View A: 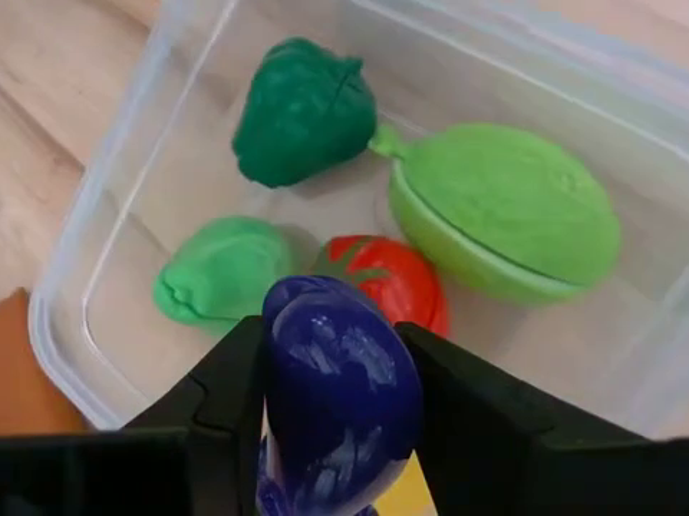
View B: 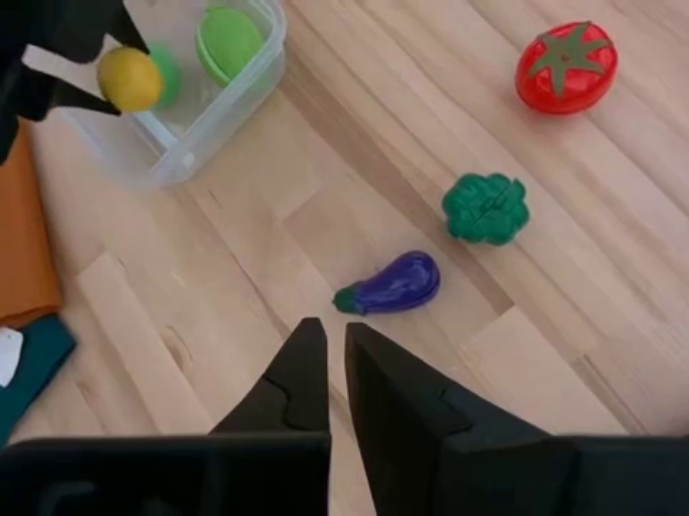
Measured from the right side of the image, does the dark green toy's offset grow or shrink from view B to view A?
Grow.

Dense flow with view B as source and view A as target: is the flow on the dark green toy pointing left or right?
Left.

